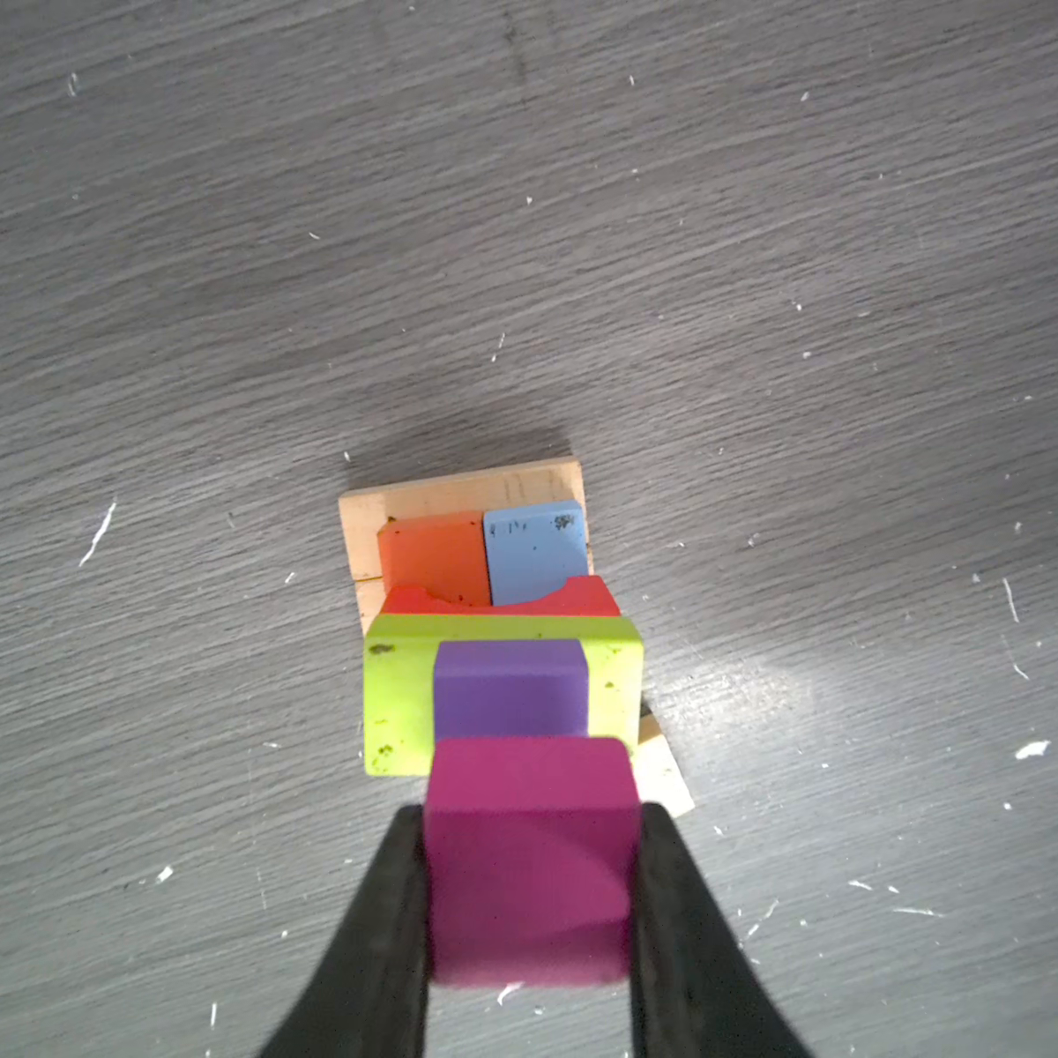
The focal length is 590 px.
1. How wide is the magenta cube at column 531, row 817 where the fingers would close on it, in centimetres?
2.8
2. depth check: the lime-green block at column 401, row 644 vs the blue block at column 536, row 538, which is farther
blue block
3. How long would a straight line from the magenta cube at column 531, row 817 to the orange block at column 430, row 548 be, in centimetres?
9.5
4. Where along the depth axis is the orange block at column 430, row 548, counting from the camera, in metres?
0.167
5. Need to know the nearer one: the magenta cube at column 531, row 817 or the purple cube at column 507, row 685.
magenta cube
